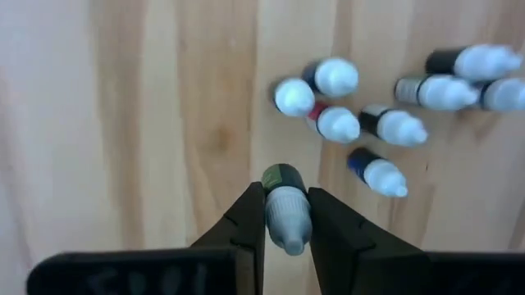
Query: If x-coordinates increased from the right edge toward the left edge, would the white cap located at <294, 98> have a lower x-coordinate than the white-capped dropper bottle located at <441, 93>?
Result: No
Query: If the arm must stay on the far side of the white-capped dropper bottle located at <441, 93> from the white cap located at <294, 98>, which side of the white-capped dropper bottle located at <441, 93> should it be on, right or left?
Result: Right
